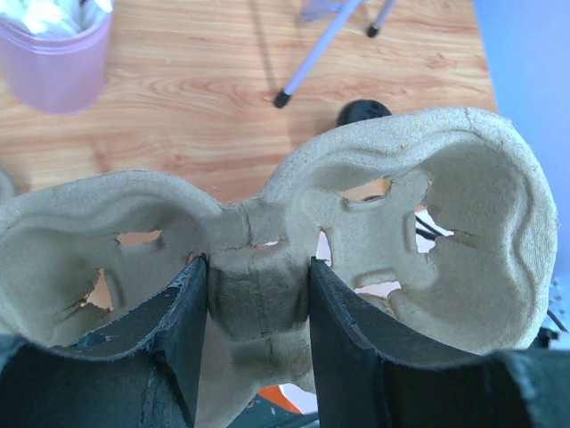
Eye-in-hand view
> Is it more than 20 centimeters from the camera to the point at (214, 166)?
yes
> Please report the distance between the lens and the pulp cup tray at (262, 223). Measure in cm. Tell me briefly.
Roughly 13.3 centimeters.
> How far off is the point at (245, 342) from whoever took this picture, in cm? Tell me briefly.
14.0 centimeters from the camera.
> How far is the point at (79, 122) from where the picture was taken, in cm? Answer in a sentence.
It's about 43.2 centimeters away.
